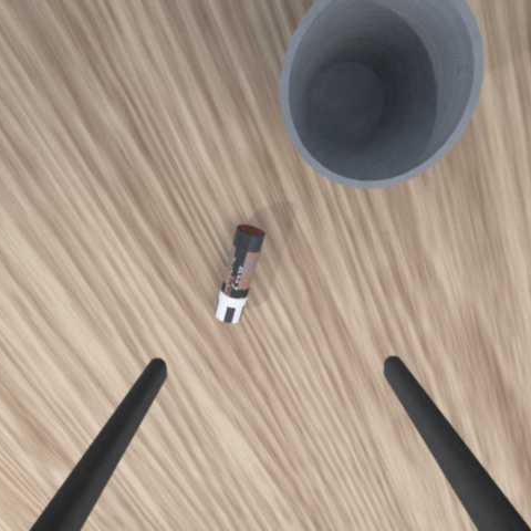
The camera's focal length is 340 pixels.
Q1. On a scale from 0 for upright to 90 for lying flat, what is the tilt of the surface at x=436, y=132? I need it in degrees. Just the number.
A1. 7

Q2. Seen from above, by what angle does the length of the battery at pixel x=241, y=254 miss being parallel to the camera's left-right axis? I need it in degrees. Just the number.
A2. 74

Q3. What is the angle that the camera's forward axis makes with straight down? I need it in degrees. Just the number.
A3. 23

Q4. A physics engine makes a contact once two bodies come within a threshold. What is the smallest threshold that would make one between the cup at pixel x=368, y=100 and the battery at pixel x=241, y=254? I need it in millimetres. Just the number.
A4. 60

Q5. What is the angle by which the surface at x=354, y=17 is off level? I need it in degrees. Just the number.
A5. 83

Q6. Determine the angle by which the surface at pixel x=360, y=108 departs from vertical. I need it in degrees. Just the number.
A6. 90

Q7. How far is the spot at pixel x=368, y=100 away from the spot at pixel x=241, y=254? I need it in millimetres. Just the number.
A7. 112

